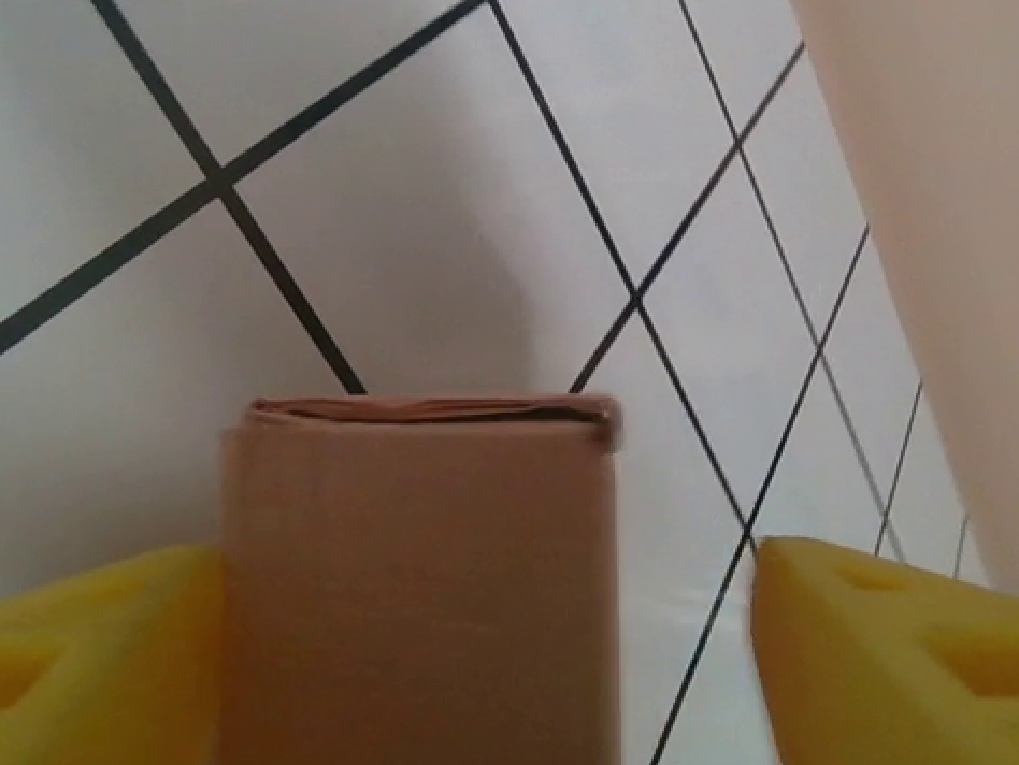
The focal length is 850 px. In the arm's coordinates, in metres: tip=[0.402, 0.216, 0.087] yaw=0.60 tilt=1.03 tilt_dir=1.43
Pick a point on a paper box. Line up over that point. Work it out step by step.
Paper box: at (415, 600)
Spot straight below the gripper: (484, 586)
Gap right in the image ~ -0.011 m
Gap up in the image ~ 0.000 m
Image right, in the arm's axes = (cos(yaw), sin(yaw)) = (cos(0.60), sin(0.60)) = (0.825, 0.565)
Image up, in the arm's axes = (-sin(yaw), cos(yaw)) = (-0.565, 0.825)
Move = gap right * image right + gap up * image up = -0.011 * (0.825, 0.565) + 0.000 * (-0.565, 0.825) = (-0.009, -0.006) m
Goal = tip + move = (0.402, 0.216) + (-0.009, -0.006) = (0.393, 0.210) m
Distance to move = sqrt((-0.009)**2 + (-0.006)**2) = 0.011 m
Lined up before the move (within 0.02 m)? 0.011 < 0.02, so yes
